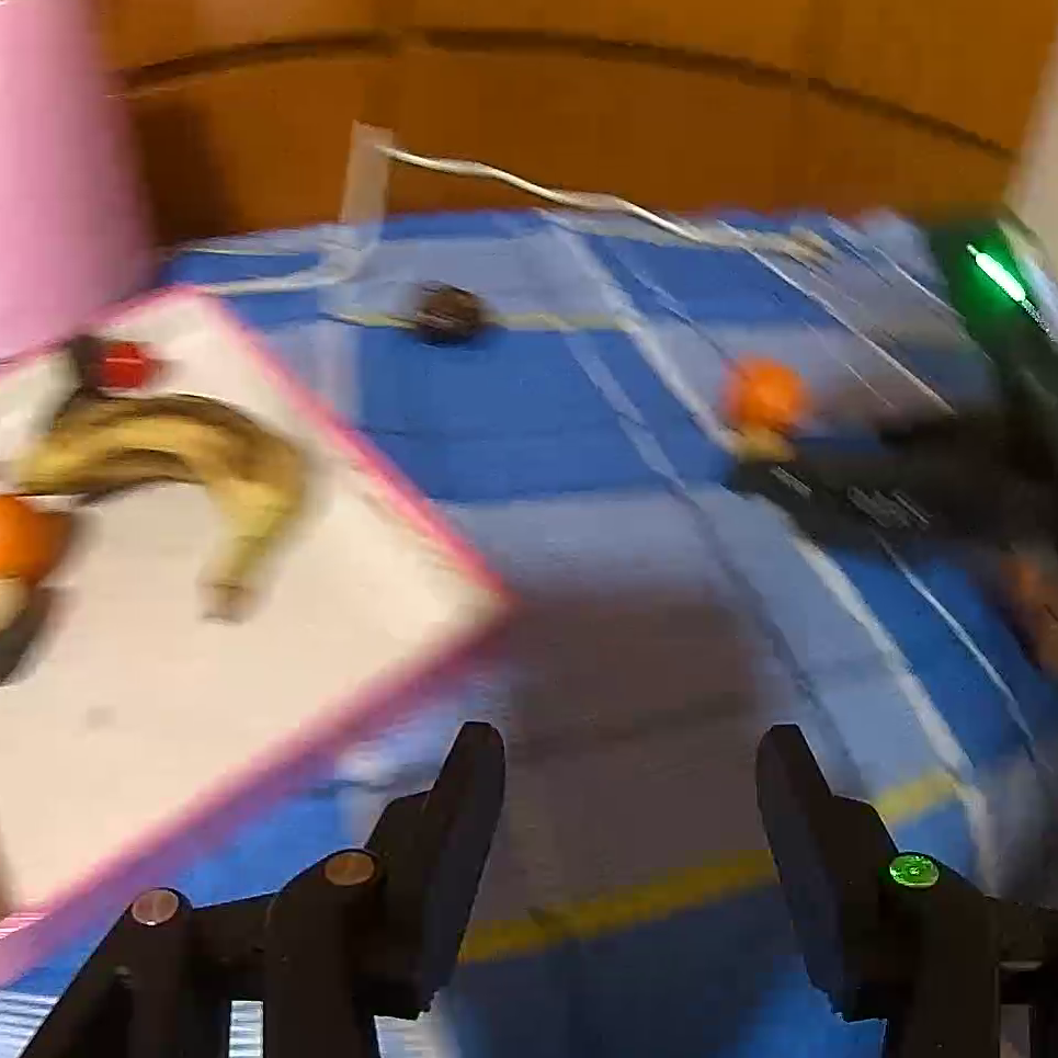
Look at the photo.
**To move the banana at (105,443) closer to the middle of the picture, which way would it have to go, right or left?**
right

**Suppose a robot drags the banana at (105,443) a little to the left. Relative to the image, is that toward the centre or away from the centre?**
away from the centre

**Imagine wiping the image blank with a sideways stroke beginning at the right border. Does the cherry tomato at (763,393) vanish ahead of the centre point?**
yes

